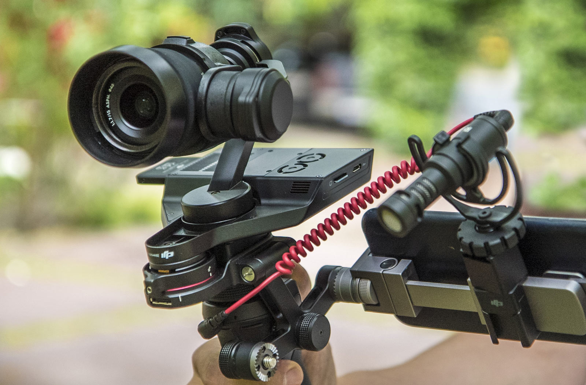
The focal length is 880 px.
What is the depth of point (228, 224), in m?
0.511
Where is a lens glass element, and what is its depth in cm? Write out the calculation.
Position in the image: (139, 105)
Opposite edges: (134, 83), (142, 127)
Apparent span = √((142 - 134)² + (127 - 83)²) = 45 px
True span ≈ 2.6 cm
Depth = focal length × true span / apparent span = 880 × 2.6 / 45 = 50.8 cm
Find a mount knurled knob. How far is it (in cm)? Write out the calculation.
Position in the image: (492, 237)
Opposite edges: (460, 243), (525, 226)
Apparent span = √((525 - 460)² + (243 - 226)²) = 67 px
True span ≈ 3.6 cm
Depth = focal length × true span / apparent span = 880 × 3.6 / 67 = 47.3 cm
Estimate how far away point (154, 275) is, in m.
0.501
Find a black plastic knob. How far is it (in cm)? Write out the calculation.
Position in the image: (313, 332)
Opposite edges: (311, 350), (315, 313)
Apparent span = √((315 - 311)² + (350 - 313)²) = 37 px
True span ≈ 2.3 cm
Depth = focal length × true span / apparent span = 880 × 2.3 / 37 = 54.7 cm
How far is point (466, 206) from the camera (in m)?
0.485
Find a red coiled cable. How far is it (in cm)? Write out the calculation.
Position in the image: (338, 221)
Opposite edges: (224, 311), (471, 118)
Apparent span = √((471 - 224)² + (311 - 118)²) = 313 px
True span ≈ 19.0 cm
Depth = focal length × true span / apparent span = 880 × 19.0 / 313 = 53.4 cm
